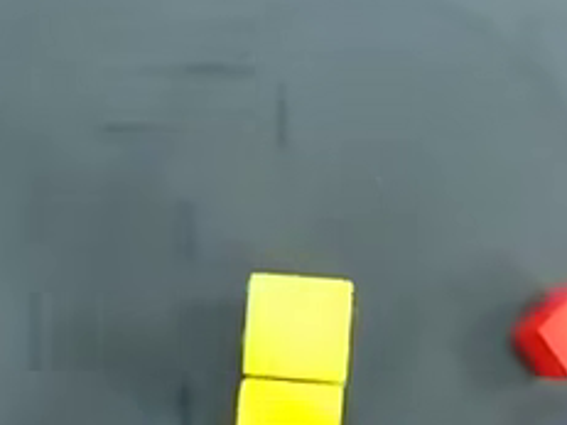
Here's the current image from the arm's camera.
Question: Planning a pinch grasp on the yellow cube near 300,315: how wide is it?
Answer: 3.0 centimetres.

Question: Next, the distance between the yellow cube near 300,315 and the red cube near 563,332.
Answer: 13.1 centimetres.

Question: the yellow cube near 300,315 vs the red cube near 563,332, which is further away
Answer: The red cube.

